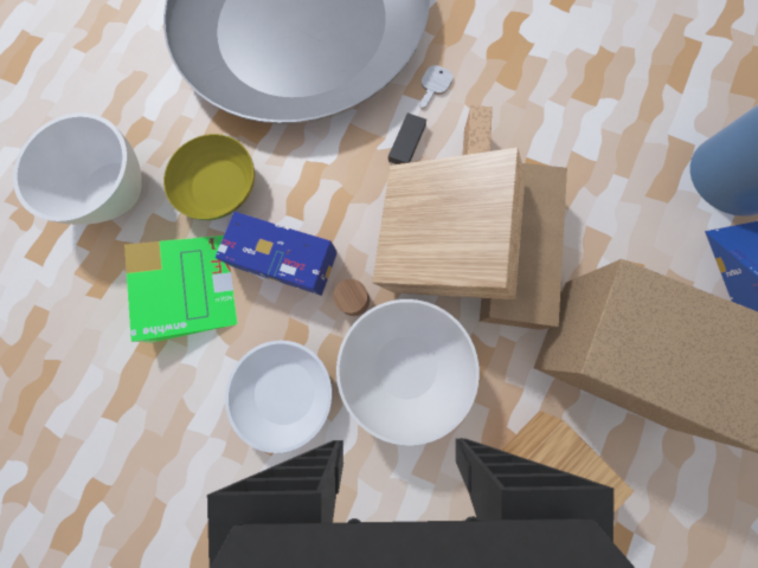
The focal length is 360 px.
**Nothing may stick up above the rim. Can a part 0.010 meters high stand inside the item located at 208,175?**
Yes.

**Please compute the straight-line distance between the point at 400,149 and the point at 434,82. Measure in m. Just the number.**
0.083

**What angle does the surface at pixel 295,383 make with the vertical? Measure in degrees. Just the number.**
90

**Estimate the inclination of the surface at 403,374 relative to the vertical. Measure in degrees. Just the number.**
90

